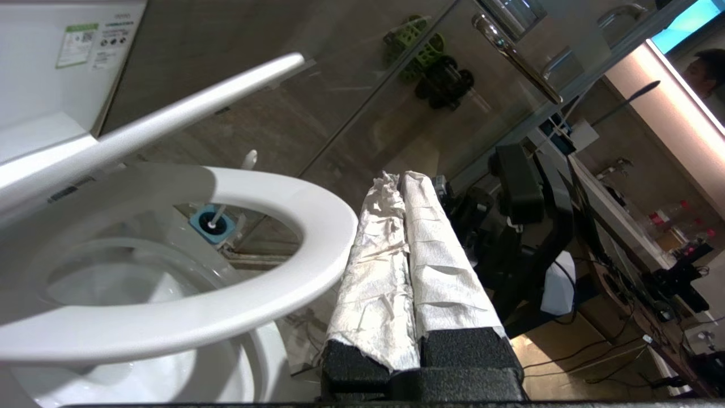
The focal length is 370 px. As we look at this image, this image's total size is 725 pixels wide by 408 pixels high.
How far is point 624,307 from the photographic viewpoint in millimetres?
809

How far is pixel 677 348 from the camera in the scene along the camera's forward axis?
88.5cm

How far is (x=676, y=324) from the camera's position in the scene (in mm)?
977

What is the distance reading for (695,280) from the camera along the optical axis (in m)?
1.077

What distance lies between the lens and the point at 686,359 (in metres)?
0.886

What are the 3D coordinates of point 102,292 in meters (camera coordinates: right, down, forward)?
(-0.461, 0.144, 0.649)

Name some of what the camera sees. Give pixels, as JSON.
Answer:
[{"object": "tank", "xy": [45, 74]}]

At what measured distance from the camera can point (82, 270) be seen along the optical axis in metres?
0.617

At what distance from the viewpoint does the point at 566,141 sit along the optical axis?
125.8 centimetres

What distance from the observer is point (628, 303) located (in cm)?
83.3
